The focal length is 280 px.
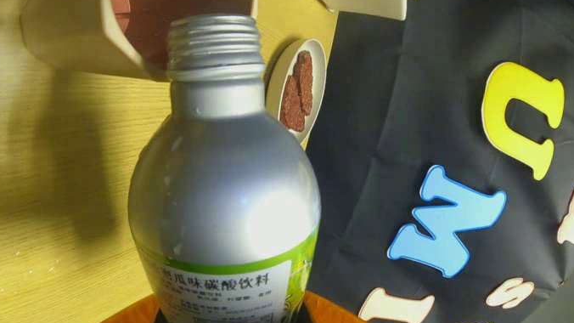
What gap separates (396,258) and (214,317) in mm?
776

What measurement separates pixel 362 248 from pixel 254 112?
765mm

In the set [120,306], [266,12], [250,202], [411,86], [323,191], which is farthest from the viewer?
[323,191]

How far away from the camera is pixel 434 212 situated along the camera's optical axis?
2.232 feet

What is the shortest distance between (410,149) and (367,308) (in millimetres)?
583

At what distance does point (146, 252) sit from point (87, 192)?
16.9 centimetres

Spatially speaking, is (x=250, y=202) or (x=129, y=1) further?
(x=129, y=1)

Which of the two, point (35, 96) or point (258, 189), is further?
point (35, 96)

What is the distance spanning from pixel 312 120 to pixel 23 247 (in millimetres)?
528

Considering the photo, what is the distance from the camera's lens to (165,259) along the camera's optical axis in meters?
0.070

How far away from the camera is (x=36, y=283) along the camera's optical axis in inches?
5.73

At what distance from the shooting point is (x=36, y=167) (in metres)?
0.139

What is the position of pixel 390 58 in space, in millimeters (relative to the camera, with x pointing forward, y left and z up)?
(648, -278, 308)

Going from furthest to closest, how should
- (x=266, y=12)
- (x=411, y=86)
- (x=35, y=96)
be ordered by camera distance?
(x=411, y=86), (x=266, y=12), (x=35, y=96)

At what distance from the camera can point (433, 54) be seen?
0.611 meters

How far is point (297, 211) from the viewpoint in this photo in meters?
0.078

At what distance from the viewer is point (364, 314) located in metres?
0.767

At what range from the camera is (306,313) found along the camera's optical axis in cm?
11.1

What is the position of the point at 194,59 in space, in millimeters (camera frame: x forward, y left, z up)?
(68, 24, 32)

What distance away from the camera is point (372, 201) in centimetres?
72.2

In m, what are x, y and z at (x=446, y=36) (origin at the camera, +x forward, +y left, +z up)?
(0.584, -0.445, 0.388)

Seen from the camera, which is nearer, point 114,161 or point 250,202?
point 250,202

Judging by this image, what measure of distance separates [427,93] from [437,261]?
0.535 meters
